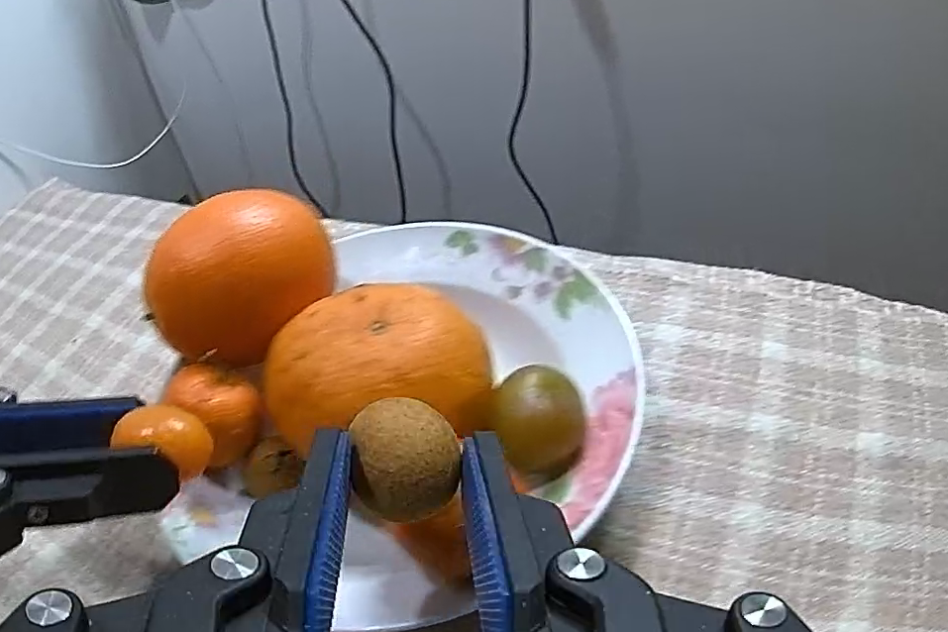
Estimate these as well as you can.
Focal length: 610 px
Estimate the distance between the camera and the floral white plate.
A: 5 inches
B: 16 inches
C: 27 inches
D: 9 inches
D
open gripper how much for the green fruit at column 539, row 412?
1 inch
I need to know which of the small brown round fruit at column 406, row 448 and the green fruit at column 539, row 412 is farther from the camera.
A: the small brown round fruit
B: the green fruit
B
